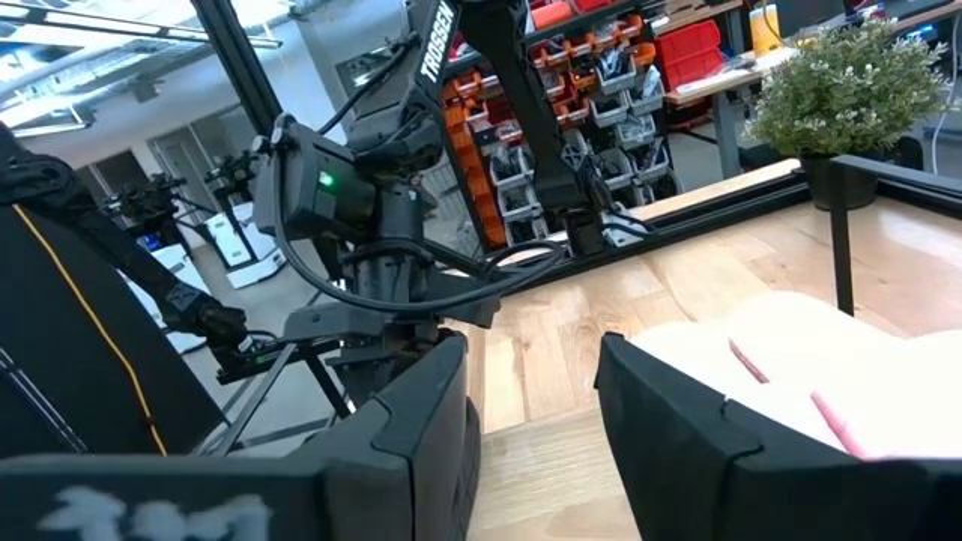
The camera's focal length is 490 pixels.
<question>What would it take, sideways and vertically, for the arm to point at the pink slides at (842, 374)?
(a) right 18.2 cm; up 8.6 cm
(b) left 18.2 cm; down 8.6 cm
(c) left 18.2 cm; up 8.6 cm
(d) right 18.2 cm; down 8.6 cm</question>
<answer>(d)</answer>
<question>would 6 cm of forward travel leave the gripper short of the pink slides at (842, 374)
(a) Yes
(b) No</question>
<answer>(a)</answer>
